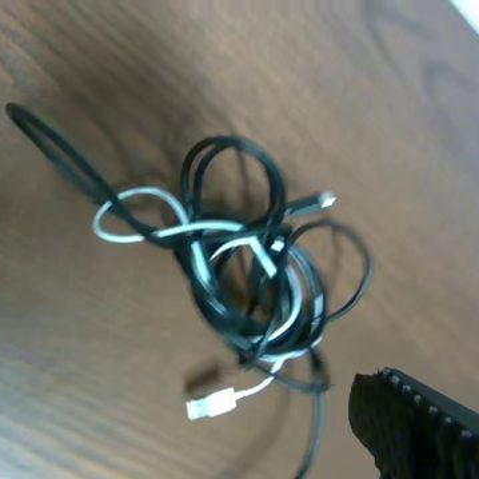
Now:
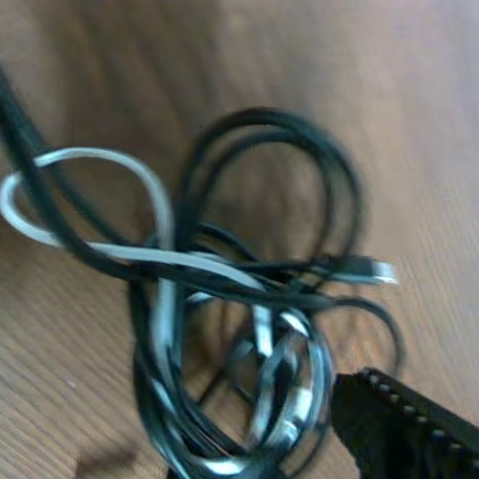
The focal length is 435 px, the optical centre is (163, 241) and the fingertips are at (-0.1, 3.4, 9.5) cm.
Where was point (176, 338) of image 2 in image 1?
[212, 274]
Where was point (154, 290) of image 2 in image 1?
[189, 251]
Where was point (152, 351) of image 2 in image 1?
[201, 285]
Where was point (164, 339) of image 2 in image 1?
[205, 277]
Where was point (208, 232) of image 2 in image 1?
[209, 213]
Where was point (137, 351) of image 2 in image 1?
[192, 287]
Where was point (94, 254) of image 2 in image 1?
[152, 238]
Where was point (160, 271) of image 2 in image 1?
[188, 238]
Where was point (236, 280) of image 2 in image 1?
[236, 231]
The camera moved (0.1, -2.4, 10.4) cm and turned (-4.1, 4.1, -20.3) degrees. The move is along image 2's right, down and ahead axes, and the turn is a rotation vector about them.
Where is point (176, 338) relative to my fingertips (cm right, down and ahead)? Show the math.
Match in image 1: (212, 274)
Lens distortion: small
Corrected for the turn = (212, 274) rotated by (4.1, -4.1, 20.3) degrees = (172, 253)
Disparity in y = 253 - 338 = -85 px
Pixels from centre = 253 - 241 = 12 px
Depth = (focal length * move down - pixels from centre * move ahead) / disparity = (435 * (-2.4) - 12 * 10.4) / (-85) = (-1044 - 124.8) / (-85) = -1168.8 / (-85) = 13.8 cm
Right of the camera = (x - centre x) * depth / focal length = (176 - 163) * 13.8 / 435 = 0.4 cm
Down from the camera = (y - centre y) * depth / focal length = (338 - 241) * 13.8 / 435 = 3.1 cm
Offset = (right, down, depth) - fingertips = (0.4, 3.1, 13.8) - (-0.1, 3.4, 9.5) = (0.5, -0.3, 4.3) cm
Between the fingers? no
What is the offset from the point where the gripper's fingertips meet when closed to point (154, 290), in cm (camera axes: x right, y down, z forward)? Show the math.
Match in image 1: (189, 251)
Lens distortion: small
Corrected for the turn = (189, 251) rotated by (4.1, -4.1, 20.3) degrees = (159, 223)
Disparity in y = 223 - 290 = -67 px
Pixels from centre = 223 - 241 = -18 px
Depth = (focal length * move down - pixels from centre * move ahead) / disparity = (435 * (-2.4) - (-18) * 10.4) / (-67) = (-1044 - (-187.2)) / (-67) = -856.8 / (-67) = 12.8 cm
Right of the camera = (x - centre x) * depth / focal length = (154 - 163) * 12.8 / 435 = -0.3 cm
Down from the camera = (y - centre y) * depth / focal length = (290 - 241) * 12.8 / 435 = 1.4 cm
Offset = (right, down, depth) - fingertips = (-0.3, 1.4, 12.8) - (-0.1, 3.4, 9.5) = (-0.2, -2.0, 3.3) cm
Between the fingers? no
